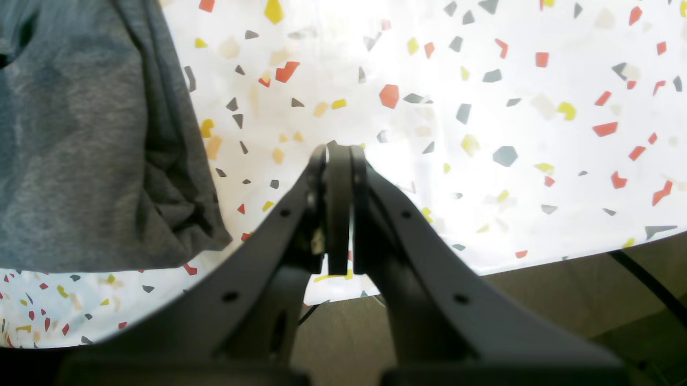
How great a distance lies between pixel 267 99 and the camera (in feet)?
0.602

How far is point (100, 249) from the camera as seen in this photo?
179 millimetres

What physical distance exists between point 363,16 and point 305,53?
0.038 meters

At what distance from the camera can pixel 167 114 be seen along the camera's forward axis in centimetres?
19.1

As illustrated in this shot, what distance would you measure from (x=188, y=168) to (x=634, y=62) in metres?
0.279

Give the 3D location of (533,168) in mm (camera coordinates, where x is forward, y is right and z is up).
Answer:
(185, 119, 16)

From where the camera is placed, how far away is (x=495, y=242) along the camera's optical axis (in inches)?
7.95

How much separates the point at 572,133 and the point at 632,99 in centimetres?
3.6

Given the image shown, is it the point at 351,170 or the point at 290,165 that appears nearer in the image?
the point at 351,170

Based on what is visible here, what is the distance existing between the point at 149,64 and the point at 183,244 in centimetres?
11.7

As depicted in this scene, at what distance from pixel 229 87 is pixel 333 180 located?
0.129 meters

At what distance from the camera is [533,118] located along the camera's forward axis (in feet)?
0.578

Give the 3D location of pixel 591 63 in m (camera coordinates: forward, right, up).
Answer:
(0.164, 0.140, 0.074)

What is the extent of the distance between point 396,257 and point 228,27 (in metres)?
0.170

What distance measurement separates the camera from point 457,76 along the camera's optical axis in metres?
0.172

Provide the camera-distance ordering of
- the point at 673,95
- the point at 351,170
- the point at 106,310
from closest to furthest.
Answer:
the point at 351,170
the point at 673,95
the point at 106,310

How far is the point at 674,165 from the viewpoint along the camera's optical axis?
17.8cm

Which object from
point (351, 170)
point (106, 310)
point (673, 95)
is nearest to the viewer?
point (351, 170)

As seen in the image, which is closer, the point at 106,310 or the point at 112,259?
the point at 112,259

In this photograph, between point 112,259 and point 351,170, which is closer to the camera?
point 351,170

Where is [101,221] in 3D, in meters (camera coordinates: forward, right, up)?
(0.177, -0.147, -0.017)

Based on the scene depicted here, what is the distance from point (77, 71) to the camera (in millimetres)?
167

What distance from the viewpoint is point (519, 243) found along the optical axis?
200 millimetres
